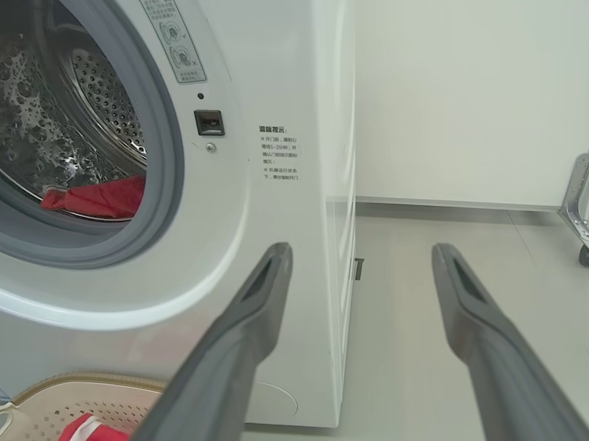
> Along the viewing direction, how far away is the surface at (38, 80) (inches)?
23.9 inches
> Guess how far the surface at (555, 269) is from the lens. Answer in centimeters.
74.9 centimeters
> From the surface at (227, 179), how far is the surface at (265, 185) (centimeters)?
4.2 centimeters
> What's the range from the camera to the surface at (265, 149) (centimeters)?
28.3 centimeters
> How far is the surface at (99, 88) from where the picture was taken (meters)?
0.644 meters
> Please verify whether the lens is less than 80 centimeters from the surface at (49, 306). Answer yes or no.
yes
